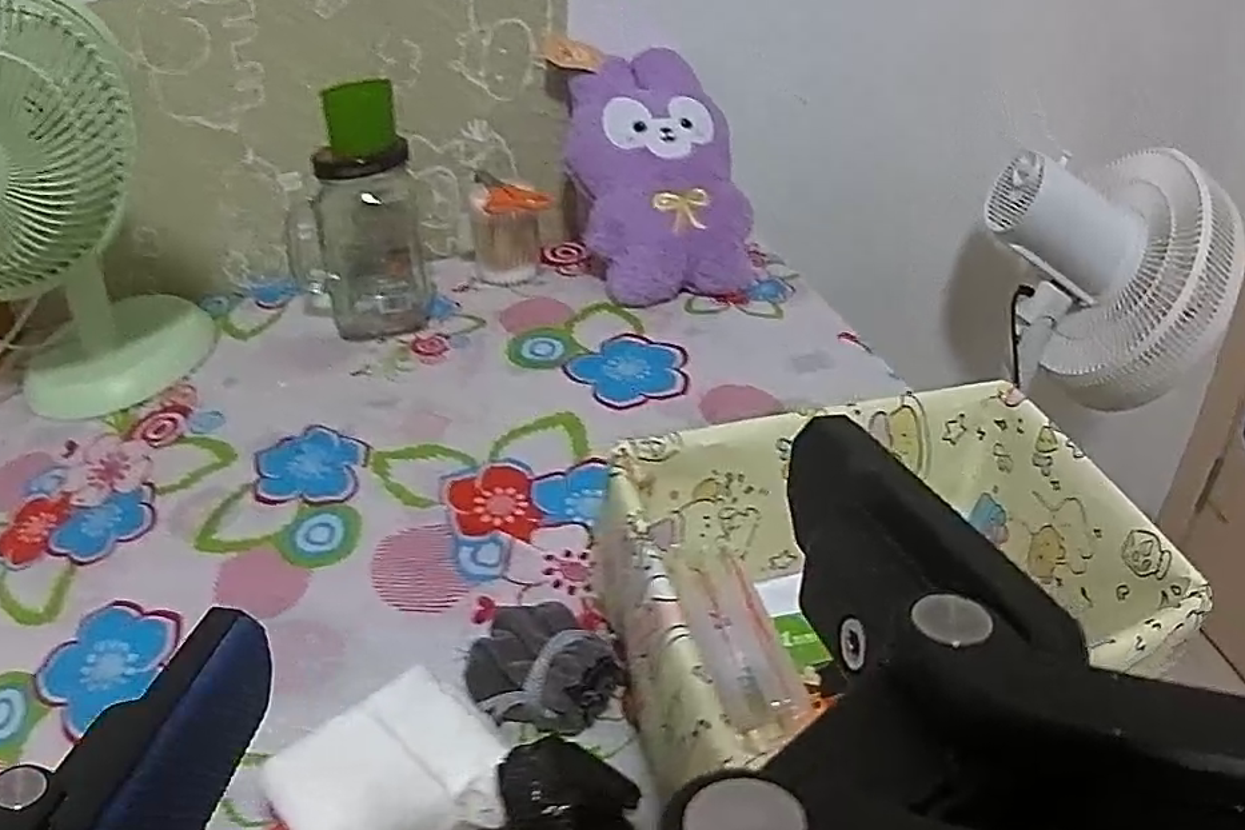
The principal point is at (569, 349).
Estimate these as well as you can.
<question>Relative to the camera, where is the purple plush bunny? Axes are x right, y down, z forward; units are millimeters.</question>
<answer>48, -194, 622</answer>
